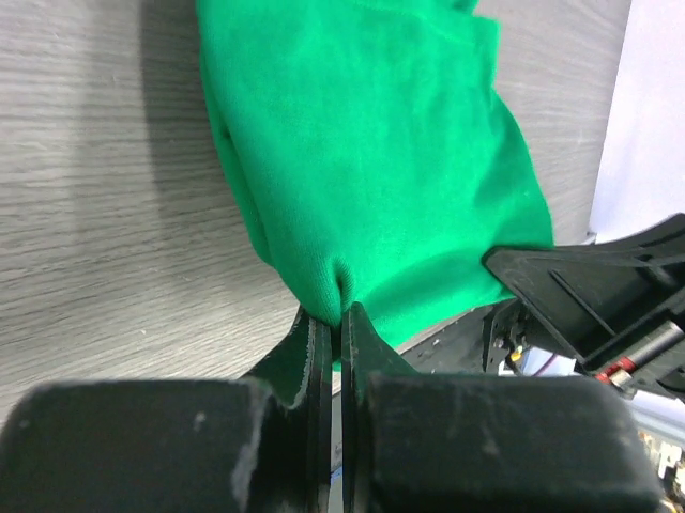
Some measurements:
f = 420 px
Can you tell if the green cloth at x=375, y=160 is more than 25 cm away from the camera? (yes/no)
No.
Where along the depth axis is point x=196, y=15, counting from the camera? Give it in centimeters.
15.4 cm.
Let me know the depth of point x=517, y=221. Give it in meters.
0.245 m.
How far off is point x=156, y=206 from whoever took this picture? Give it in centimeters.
15.9 cm.
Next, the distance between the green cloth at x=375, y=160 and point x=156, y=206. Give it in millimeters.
100 mm.
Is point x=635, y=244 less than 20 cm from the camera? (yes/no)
No.
